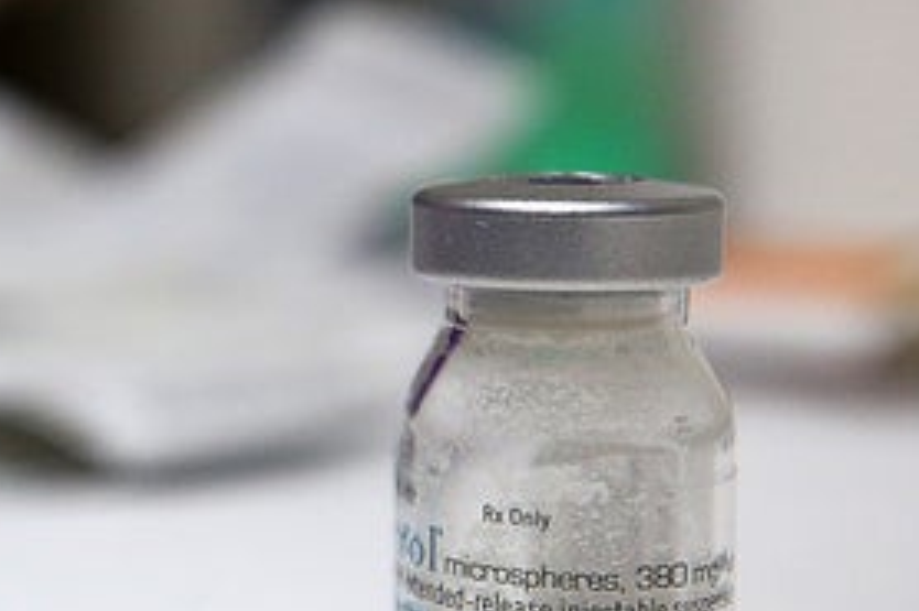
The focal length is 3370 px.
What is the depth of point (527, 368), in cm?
22.7
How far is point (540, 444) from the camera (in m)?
0.22
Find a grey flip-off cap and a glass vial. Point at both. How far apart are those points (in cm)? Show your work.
Grey flip-off cap: at (570, 232), depth ≈ 22.1 cm
Glass vial: at (563, 520), depth ≈ 22.3 cm
Difference across the image ≈ 1.9 cm
Depth difference = 22.3 - 22.1 = 0.2 cm
Total distance = √(difference across the image² + depth difference²) = √(1.9² + 0.2²) = 1.9 cm
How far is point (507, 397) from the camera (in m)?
0.23
